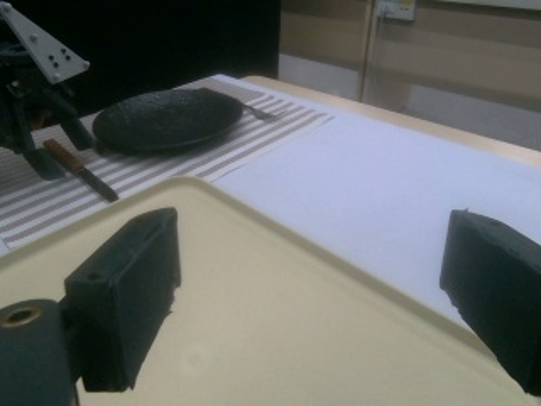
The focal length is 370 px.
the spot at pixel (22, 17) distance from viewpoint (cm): 34
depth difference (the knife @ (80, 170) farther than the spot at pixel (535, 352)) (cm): 37
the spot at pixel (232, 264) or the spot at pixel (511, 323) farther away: spot at pixel (232, 264)
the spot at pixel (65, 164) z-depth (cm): 45
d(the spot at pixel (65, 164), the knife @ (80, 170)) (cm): 3
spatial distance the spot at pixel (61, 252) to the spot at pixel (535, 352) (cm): 35
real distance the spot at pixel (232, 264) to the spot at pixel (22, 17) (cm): 30
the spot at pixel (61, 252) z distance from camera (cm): 33
